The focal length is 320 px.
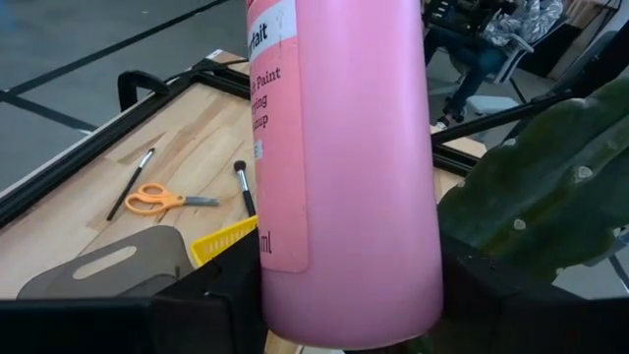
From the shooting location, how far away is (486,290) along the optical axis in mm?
62

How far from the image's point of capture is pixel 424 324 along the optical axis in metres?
0.07

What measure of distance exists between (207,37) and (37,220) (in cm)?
299.7

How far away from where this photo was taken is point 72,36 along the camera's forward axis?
2.40 metres

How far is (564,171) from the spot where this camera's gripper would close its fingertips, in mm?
98

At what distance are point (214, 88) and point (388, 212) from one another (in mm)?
720

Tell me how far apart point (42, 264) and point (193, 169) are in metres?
0.23

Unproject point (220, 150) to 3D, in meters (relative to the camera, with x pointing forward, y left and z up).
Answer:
(0.573, 0.172, 0.053)

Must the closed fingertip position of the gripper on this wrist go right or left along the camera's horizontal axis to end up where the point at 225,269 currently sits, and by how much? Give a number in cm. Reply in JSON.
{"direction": "left", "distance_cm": 3.0}

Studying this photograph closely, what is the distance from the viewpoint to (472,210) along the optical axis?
0.17 meters

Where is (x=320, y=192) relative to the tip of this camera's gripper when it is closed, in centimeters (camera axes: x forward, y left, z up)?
(-4.0, 0.9, 1.6)

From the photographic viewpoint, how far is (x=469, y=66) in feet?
8.48

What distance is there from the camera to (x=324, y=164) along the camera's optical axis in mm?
70

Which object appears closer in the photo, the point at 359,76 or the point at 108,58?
the point at 359,76

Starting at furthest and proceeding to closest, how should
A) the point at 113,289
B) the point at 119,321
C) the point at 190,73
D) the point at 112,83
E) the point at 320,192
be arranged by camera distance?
the point at 112,83 → the point at 190,73 → the point at 113,289 → the point at 320,192 → the point at 119,321

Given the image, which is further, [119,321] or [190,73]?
[190,73]

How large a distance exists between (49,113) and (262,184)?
2.28m

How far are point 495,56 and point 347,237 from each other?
3.05 m

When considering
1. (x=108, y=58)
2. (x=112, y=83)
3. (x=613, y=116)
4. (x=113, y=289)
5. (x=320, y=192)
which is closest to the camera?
(x=320, y=192)

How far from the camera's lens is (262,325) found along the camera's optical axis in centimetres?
7.8

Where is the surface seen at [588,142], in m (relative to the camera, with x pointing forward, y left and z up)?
(0.127, -0.109, 0.015)

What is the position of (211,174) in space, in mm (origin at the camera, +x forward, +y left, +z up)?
(525, 173, 9)

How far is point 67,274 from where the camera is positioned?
0.961 ft

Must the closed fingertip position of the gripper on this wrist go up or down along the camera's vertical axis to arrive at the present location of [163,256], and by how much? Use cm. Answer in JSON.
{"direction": "down", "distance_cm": 6.8}

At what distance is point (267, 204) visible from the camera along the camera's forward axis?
7.7 centimetres

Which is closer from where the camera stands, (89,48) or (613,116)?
(613,116)
